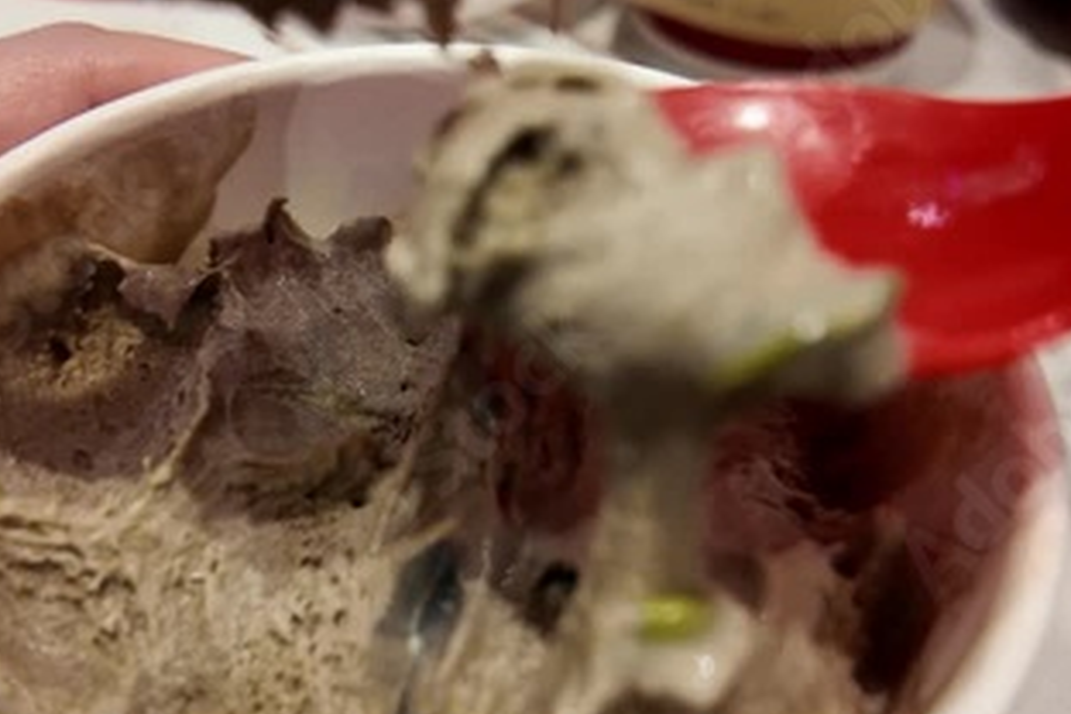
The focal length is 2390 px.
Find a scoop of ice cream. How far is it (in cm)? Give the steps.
Pixel: (636, 248)
Edges: (423, 163), (897, 355)
Size in pixels = sqrt((897 - 423)^2 + (355 - 163)^2) = 511 px
Actual size: about 3.5 cm
Depth = focal length * actual size / size in pixels = 2390 * 3.5 / 511 = 16.4 cm
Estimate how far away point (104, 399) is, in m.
0.21
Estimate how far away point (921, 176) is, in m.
0.19
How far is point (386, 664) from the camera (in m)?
0.20
